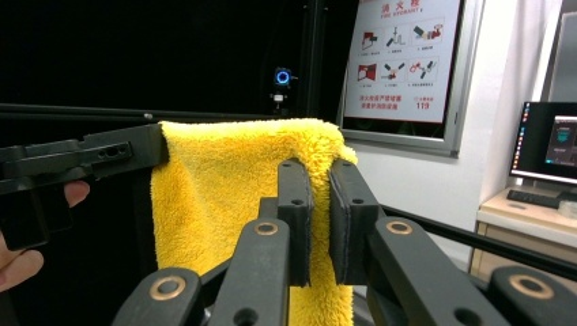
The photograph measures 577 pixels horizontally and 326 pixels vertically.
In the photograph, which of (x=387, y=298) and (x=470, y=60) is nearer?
(x=387, y=298)

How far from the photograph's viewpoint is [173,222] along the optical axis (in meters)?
0.17

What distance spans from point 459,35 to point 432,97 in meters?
0.25

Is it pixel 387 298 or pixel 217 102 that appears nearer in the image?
pixel 387 298

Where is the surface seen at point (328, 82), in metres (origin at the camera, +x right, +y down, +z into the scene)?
(0.196, -0.390, 1.429)

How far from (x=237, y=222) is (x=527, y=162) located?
1691 mm

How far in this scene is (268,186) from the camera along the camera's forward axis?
0.12 metres

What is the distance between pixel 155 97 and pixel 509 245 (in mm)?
1230

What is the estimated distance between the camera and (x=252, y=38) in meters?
1.27

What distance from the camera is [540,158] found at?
4.402 feet

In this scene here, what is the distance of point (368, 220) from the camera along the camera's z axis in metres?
0.07

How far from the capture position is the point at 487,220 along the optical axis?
1.14 meters

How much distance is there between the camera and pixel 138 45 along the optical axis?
3.190 ft

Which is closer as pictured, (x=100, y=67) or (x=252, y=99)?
(x=100, y=67)

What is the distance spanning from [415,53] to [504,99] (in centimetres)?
39.3

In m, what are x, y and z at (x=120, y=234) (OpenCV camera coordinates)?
(-0.698, 0.299, 1.225)

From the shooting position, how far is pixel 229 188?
0.437ft

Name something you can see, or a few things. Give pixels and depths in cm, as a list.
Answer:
- towel [225, 189]: 13.5 cm
